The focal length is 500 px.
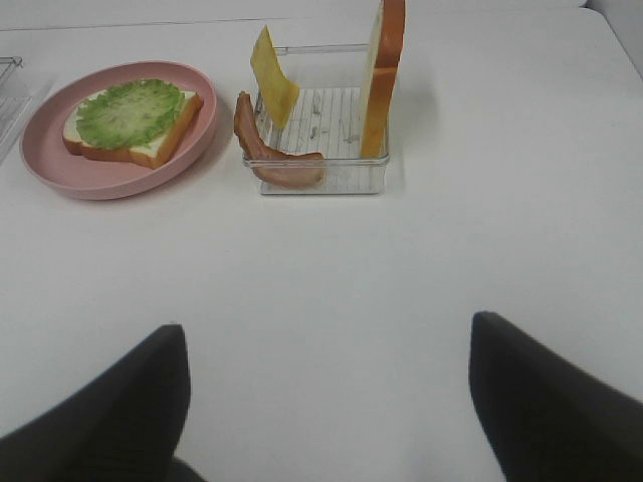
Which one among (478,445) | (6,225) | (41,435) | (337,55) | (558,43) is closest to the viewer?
(41,435)

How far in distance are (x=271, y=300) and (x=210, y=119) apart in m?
0.214

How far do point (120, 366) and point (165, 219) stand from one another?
39.3 centimetres

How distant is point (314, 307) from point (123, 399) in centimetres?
32.0

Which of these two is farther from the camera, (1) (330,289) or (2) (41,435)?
(1) (330,289)

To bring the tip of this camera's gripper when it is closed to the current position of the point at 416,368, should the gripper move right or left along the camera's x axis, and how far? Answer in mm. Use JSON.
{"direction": "right", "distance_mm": 68}

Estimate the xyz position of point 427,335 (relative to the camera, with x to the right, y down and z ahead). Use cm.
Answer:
(7.9, 8.5, 37.7)

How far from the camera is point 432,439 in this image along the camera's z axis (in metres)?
0.329

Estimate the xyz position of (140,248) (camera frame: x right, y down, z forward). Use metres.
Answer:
(-0.161, 0.023, 0.449)

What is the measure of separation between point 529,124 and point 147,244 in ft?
1.299

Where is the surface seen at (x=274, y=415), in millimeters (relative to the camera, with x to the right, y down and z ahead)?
(-32, 132, 347)

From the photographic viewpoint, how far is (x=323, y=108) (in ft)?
1.840

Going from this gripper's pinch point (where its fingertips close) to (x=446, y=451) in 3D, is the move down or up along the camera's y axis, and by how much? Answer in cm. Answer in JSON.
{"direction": "down", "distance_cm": 11.5}

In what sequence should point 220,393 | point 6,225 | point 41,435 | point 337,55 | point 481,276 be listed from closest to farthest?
point 41,435 → point 220,393 → point 481,276 → point 6,225 → point 337,55

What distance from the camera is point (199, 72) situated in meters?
0.562

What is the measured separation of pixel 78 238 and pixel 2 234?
0.075 m

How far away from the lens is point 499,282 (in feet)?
1.319

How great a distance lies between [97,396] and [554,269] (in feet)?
1.292

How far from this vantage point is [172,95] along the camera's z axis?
0.541 m

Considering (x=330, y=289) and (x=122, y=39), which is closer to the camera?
(x=330, y=289)

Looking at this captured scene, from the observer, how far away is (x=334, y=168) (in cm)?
45.0

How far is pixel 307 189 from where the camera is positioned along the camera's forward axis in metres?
0.474

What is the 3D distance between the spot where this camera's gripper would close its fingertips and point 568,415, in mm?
57

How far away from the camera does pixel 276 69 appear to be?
538 millimetres

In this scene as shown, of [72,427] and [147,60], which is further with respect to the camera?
[147,60]

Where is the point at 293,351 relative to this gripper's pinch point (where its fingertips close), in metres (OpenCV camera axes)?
(-0.021, 0.065, 0.255)

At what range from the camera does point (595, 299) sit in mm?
387
